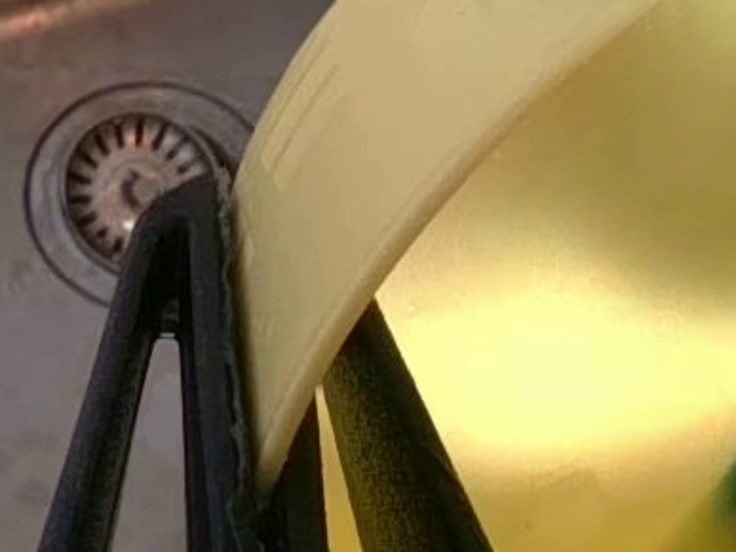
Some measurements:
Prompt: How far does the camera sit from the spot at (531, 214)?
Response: approx. 166 millimeters

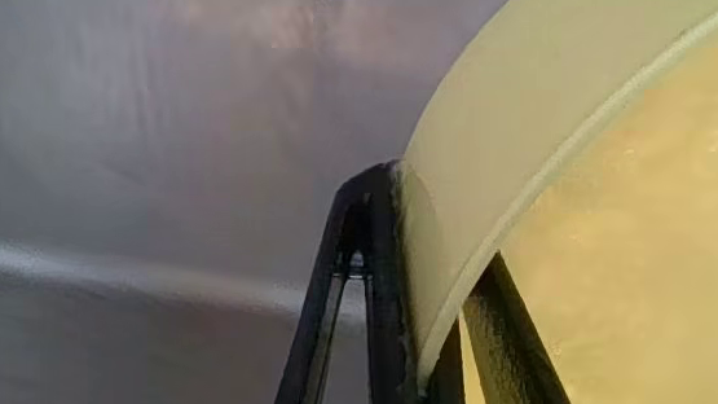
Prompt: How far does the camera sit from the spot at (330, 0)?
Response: approx. 338 millimeters

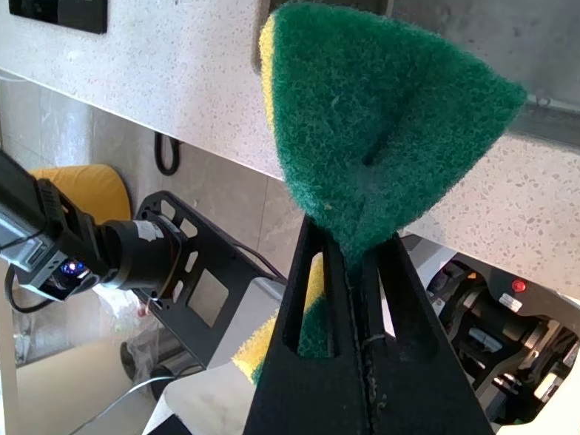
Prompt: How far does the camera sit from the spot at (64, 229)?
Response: approx. 481 millimeters

